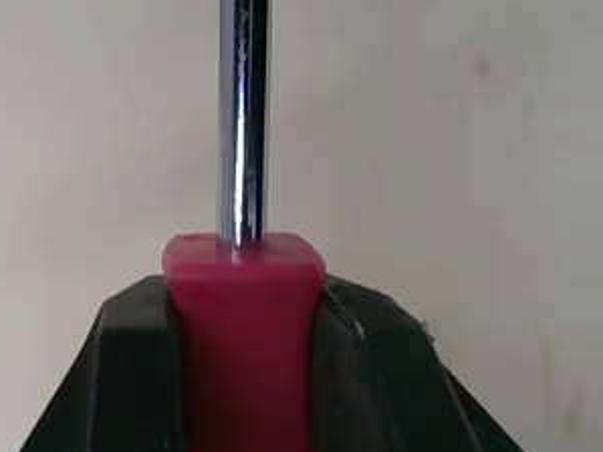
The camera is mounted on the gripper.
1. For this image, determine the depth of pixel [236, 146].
90 mm.
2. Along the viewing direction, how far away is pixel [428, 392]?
73 mm.
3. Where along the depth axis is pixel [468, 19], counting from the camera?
147 mm.
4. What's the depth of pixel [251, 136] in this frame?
89 mm.
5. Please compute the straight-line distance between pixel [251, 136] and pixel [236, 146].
2 mm.
